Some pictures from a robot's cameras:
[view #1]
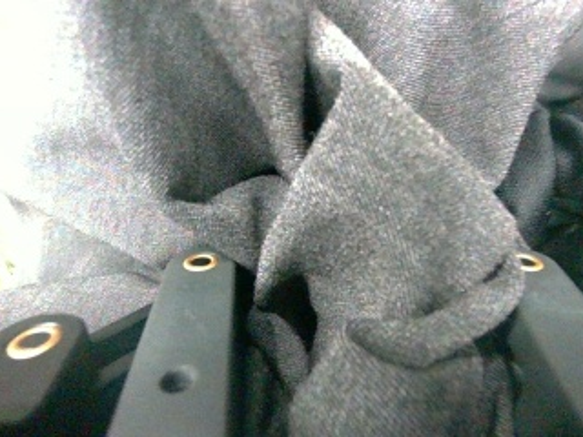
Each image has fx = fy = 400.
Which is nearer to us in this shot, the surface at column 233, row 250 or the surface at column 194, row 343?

the surface at column 194, row 343

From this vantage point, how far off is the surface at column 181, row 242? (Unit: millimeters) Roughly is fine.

92 mm

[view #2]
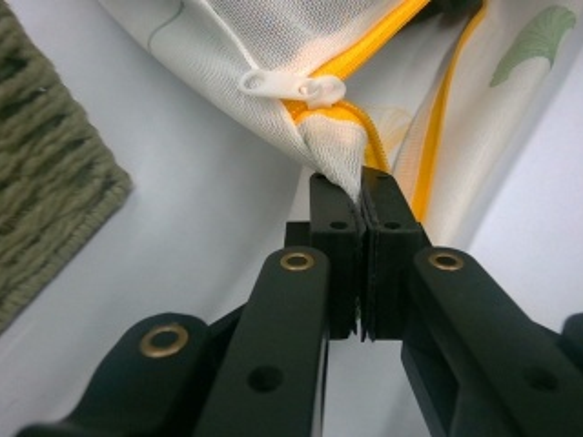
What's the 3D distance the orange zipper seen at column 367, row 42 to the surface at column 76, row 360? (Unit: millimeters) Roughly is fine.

132 mm

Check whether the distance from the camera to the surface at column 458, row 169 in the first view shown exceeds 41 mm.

yes

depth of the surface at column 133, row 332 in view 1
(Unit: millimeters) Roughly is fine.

76 mm

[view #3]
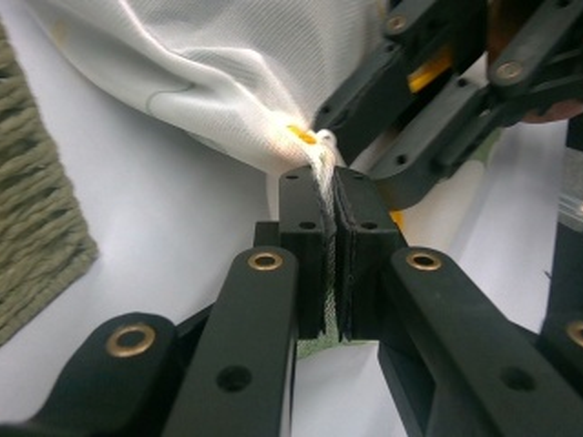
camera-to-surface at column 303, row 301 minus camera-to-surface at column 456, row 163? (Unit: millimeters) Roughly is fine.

-34 mm

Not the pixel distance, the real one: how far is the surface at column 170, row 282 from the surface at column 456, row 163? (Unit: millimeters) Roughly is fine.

116 mm

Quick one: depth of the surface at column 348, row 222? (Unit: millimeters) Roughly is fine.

85 mm

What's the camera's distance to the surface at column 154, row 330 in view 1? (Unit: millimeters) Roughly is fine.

64 mm

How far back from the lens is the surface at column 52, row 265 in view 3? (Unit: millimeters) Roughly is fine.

139 mm

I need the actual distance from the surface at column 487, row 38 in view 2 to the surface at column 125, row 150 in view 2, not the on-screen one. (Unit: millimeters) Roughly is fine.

175 mm

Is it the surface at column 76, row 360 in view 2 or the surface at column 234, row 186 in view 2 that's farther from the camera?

the surface at column 234, row 186 in view 2

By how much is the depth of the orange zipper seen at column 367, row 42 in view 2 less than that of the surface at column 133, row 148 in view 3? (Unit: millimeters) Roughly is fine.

95 mm

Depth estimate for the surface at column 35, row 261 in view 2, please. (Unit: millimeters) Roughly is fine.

133 mm

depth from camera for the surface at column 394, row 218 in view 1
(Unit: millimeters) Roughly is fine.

68 mm

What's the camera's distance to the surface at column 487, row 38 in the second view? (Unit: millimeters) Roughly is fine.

184 mm

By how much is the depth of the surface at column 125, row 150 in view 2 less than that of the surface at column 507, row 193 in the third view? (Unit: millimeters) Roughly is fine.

55 mm

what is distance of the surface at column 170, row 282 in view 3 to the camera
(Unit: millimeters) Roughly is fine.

161 mm

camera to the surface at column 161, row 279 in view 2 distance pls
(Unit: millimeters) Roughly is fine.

143 mm

